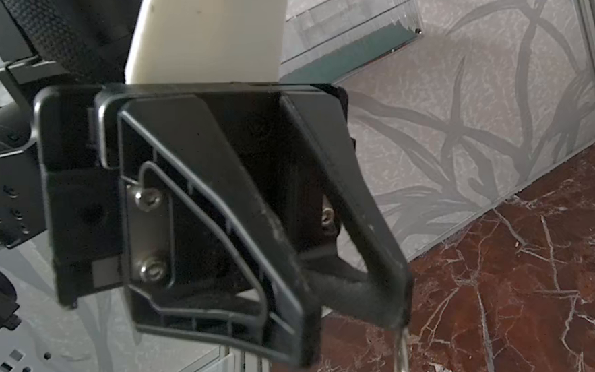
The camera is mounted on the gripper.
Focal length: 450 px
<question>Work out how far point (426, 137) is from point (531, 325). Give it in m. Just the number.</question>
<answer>0.332</answer>
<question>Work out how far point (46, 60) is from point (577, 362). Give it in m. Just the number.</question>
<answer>0.538</answer>
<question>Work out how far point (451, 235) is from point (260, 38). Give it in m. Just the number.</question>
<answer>0.647</answer>
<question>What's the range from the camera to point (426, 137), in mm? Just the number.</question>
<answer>749</answer>
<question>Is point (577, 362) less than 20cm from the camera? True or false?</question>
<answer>False.</answer>
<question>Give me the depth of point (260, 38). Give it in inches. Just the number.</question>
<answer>6.2</answer>
